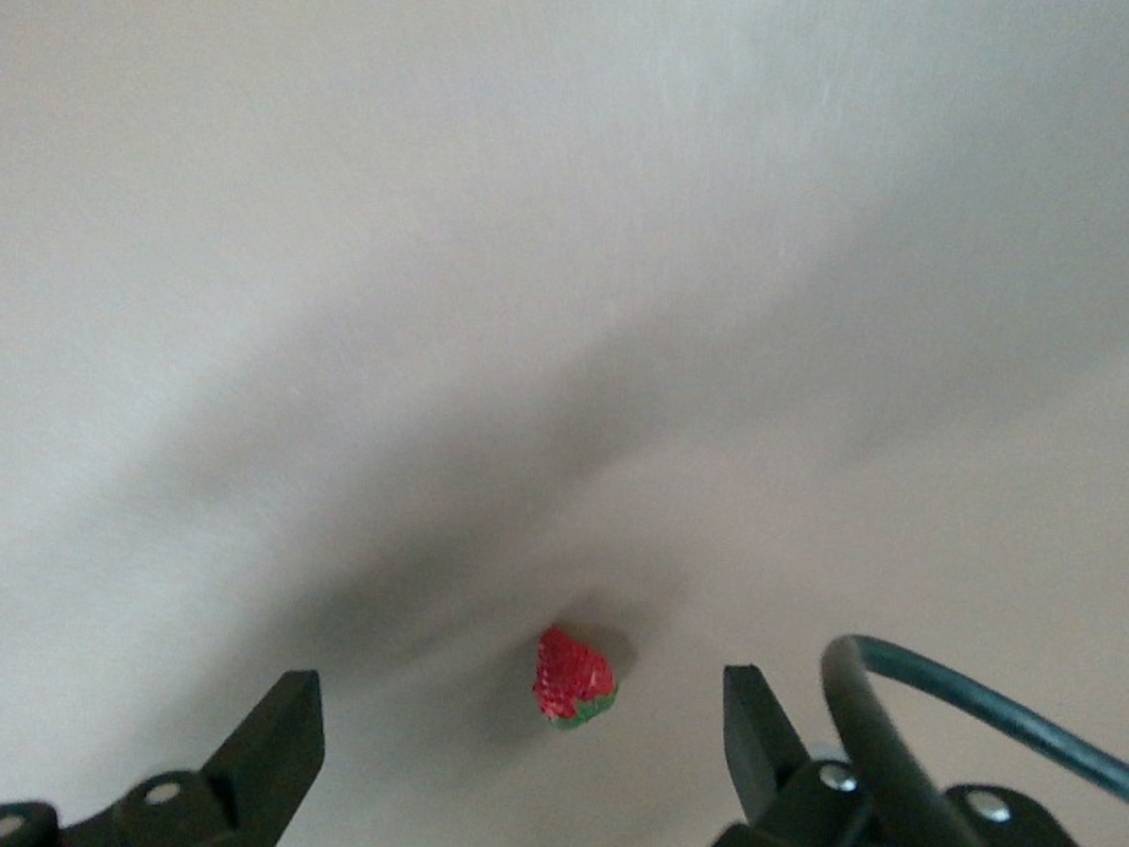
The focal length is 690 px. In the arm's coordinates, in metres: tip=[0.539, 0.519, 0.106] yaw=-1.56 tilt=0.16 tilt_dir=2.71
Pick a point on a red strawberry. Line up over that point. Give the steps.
Red strawberry: at (574, 687)
Where the gripper would land: (555, 513)
Offset right in the picture ≈ 0.007 m
Offset up in the picture ≈ -0.064 m
Picture right, in the arm's axes = (cos(yaw), sin(yaw)) = (cos(-1.56), sin(-1.56)) = (0.011, -1.000)
Picture up, in the arm's axes = (-sin(yaw), cos(yaw)) = (1.000, 0.011)
Move = offset right * picture right + offset up * picture up = 0.007 * (0.011, -1.000) + (-0.064) * (1.000, 0.011) = (-0.064, -0.008) m
Target = tip + move = (0.539, 0.519) + (-0.064, -0.008) = (0.475, 0.511) m
Distance to move = sqrt((-0.064)^2 + (-0.008)^2) = 0.064 m
Already lined up (within 0.02 m)? 0.064 >= 0.02, so no
